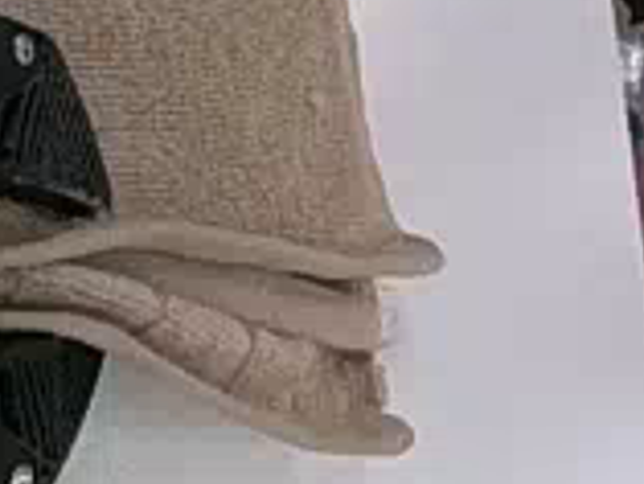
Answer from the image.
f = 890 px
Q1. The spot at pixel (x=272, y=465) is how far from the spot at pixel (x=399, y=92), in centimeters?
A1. Around 13.9 centimeters

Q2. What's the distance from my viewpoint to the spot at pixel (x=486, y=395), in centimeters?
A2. Around 31.8 centimeters

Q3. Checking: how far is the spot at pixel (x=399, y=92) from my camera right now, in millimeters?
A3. Around 316 millimeters

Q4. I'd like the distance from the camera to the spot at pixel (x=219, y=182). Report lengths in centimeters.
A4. Around 24.8 centimeters

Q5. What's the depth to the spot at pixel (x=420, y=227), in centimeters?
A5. Around 31.0 centimeters

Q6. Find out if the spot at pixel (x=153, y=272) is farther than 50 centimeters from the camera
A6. No

